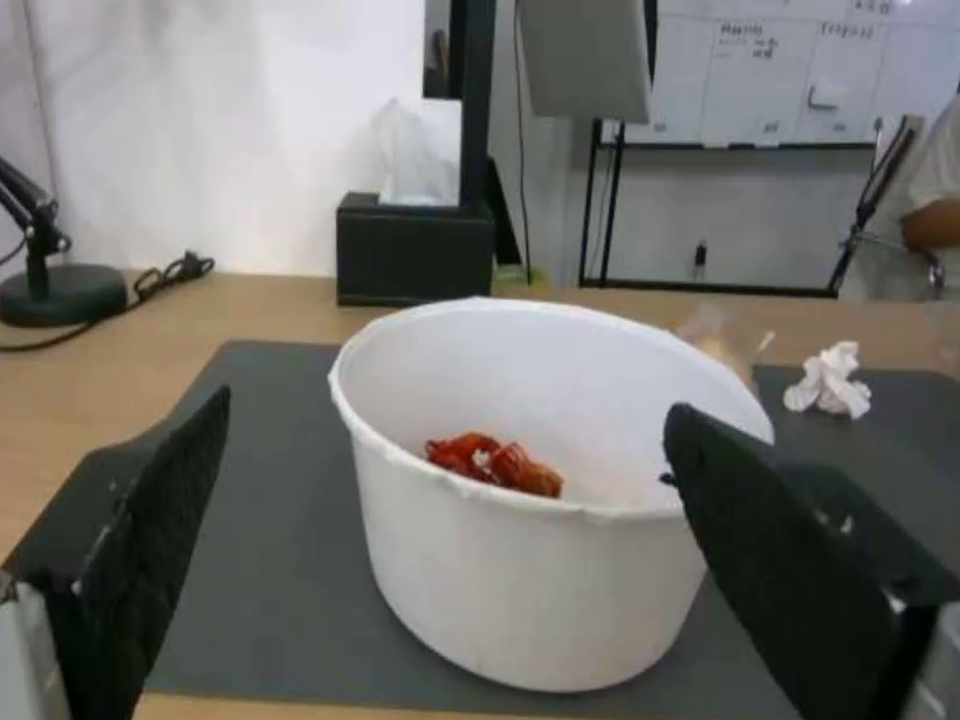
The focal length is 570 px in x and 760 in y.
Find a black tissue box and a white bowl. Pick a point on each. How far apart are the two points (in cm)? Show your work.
Black tissue box: at (403, 255), depth ~ 71.9 cm
White bowl: at (548, 595), depth ~ 24.3 cm
Gap across the image ~ 22.1 cm
Depth gap = 71.9 - 24.3 = 47.6 cm
Distance = sqrt(gap across the image**2 + depth gap**2) = sqrt(22.1**2 + 47.6**2) = 52.5 cm
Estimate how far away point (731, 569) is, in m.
0.10
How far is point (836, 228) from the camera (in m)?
2.92
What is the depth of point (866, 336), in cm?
71.4
